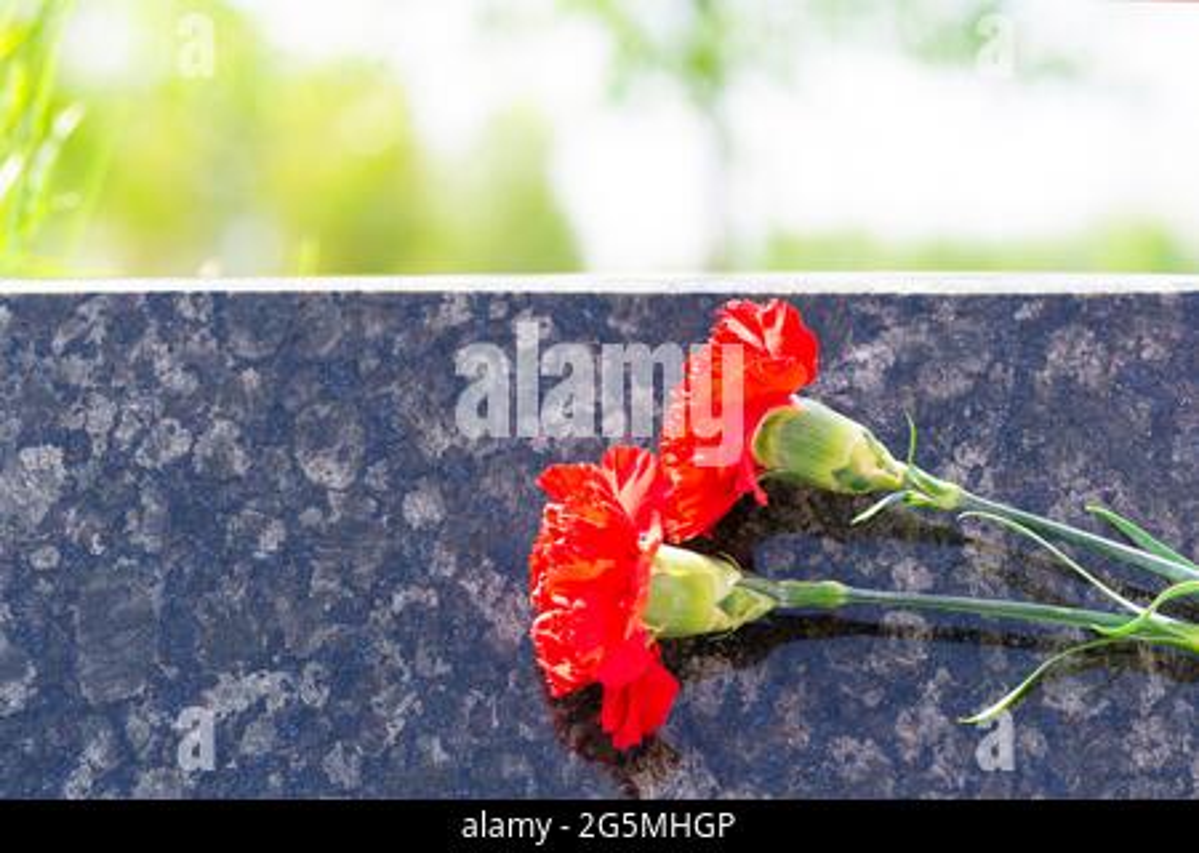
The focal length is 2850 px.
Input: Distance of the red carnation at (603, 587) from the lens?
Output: 61.8 cm
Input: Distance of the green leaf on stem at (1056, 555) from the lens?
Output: 67.3 cm
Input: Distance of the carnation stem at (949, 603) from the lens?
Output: 65.0 cm
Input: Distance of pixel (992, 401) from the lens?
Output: 68.5 cm
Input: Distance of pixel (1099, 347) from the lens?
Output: 68.9 cm
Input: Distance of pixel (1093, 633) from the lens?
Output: 67.7 cm
